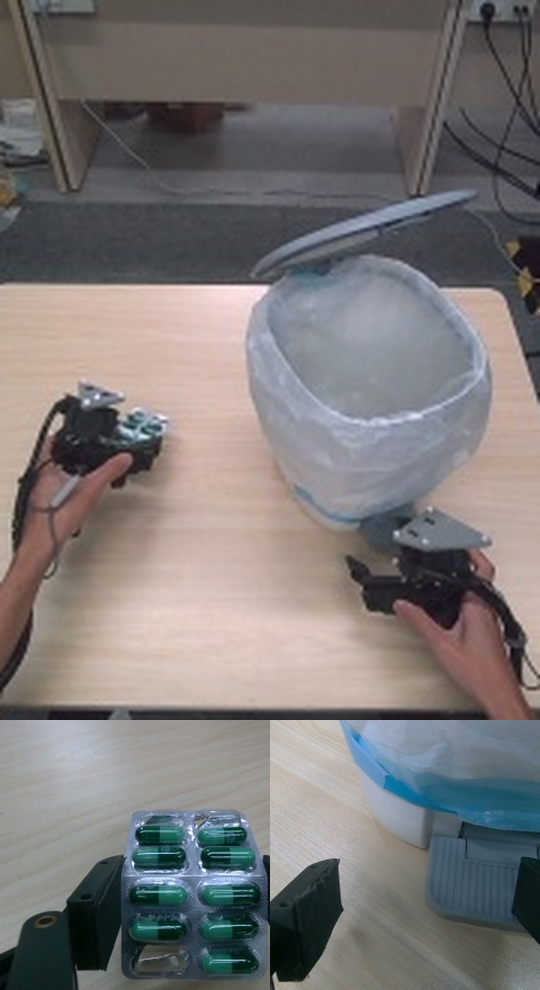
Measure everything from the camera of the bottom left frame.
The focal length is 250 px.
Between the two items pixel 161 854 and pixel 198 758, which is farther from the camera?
pixel 198 758

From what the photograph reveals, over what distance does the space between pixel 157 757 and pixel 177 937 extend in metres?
0.154

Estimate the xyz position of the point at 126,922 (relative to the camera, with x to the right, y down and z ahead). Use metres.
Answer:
(-0.003, 0.024, 0.086)

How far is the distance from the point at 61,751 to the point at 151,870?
15.4cm

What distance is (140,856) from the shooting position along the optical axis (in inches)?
3.51

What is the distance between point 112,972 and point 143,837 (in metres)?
0.069

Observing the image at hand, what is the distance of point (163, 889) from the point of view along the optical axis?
8.2cm

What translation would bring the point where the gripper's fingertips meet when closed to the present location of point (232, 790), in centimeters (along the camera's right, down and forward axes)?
(4.4, -5.6, 6.1)

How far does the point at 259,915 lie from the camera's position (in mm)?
80

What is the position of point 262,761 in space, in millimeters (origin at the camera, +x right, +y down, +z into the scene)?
(104, -77, 185)

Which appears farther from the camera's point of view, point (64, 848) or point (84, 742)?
point (84, 742)

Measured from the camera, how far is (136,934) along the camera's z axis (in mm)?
81

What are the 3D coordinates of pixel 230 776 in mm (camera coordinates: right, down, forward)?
(73, -60, 178)

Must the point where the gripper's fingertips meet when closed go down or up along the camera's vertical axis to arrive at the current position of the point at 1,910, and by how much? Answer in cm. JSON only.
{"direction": "down", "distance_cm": 2.2}

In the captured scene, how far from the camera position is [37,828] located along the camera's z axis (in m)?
0.166

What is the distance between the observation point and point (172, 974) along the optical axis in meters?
0.082

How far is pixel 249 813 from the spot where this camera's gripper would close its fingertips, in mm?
81

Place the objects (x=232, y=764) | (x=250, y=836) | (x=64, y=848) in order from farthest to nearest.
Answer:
(x=232, y=764) > (x=64, y=848) > (x=250, y=836)

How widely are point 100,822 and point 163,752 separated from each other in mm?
82

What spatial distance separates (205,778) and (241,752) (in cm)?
4.7

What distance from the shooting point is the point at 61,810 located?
0.563ft

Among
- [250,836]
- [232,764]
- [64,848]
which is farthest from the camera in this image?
[232,764]

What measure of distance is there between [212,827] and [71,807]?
0.354 feet

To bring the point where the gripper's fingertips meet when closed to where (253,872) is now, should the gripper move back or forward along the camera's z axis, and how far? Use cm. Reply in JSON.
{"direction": "back", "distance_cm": 2.8}

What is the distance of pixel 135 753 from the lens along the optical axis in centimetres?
19.5

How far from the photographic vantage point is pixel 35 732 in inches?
8.34

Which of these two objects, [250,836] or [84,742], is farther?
[84,742]
